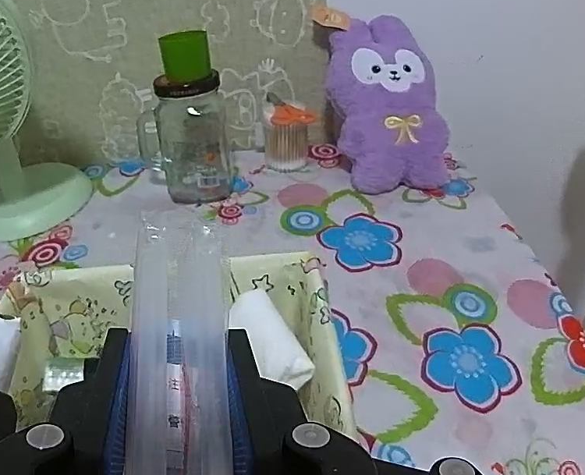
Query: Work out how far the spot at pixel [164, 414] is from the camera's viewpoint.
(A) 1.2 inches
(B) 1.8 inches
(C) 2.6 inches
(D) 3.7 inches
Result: (D)
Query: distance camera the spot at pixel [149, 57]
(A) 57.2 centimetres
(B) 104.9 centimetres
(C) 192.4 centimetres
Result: (A)
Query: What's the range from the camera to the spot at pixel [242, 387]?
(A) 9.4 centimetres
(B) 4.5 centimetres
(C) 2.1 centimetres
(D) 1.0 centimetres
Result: (A)
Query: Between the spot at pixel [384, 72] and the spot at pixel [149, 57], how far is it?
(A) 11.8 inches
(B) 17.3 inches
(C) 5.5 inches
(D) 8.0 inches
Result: (A)
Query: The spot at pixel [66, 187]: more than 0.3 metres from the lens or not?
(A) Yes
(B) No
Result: (A)
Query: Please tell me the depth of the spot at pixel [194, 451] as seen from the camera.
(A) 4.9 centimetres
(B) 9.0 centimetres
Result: (B)
